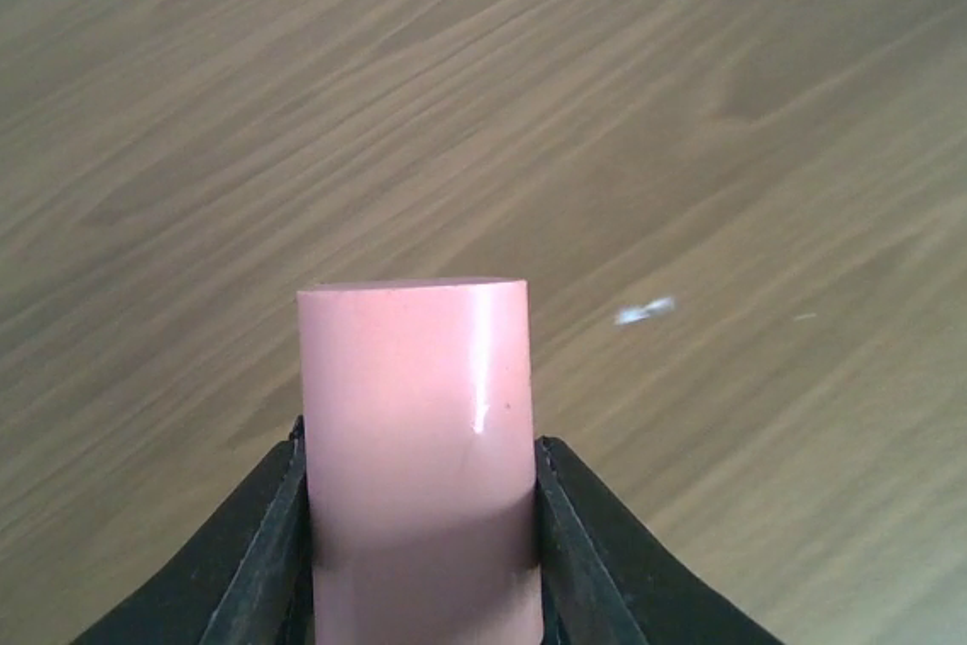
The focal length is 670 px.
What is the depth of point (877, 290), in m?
0.21
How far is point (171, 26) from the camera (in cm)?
25.4
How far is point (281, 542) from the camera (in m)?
0.07
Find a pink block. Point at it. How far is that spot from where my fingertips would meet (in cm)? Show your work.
Where the fingertips would meet: at (424, 483), depth: about 9.5 cm
Pink block: at (416, 368), depth: about 7.7 cm
Forward = object depth - fingertip depth = 7.7 - 9.5 = -1.8 cm
Right of the fingertips: about -0.1 cm
Down from the fingertips: about -2.0 cm
Total distance = sqrt(forward^2 + right^2 + down^2) = sqrt((-1.8)^2 + (-0.1)^2 + (-2.0)^2) = 2.7 cm
